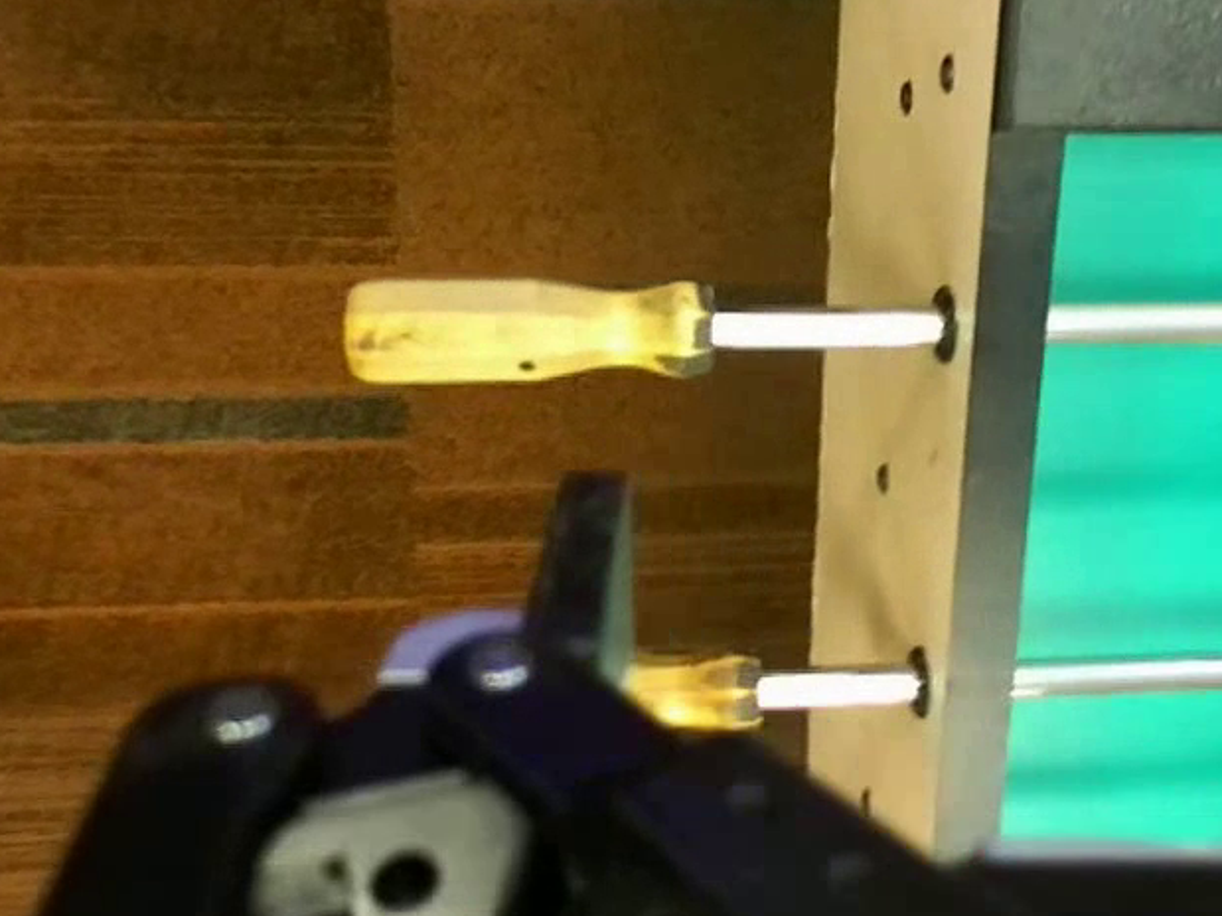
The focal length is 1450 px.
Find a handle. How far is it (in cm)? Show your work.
Position in the image: (439, 332)
Opposite edges: (344, 332), (707, 332)
Span in pixels = 707 - 344 = 363 px
Actual span ~ 11.7 cm
Distance = focal length * actual span / span in pixels = 1450 * 11.7 / 363 = 46.7 cm
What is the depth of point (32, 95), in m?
1.179
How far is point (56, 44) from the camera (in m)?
1.171
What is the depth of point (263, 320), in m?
1.249
